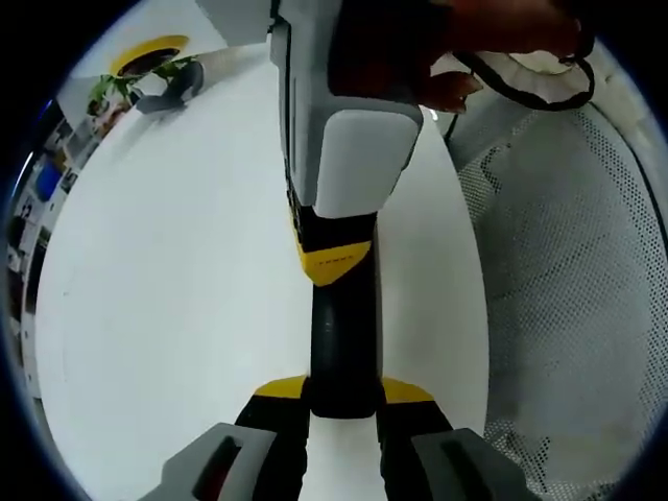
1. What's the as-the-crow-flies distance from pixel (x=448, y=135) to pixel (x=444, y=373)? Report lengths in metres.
Estimated: 0.235 m.
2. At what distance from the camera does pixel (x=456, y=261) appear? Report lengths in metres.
Its depth is about 0.147 m.
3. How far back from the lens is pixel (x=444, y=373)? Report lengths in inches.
About 4.8 in from the camera.
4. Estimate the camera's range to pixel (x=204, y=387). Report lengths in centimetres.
About 11.9 cm.
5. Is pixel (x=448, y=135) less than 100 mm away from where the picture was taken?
No.
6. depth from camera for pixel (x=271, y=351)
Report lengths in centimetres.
About 13.0 cm.
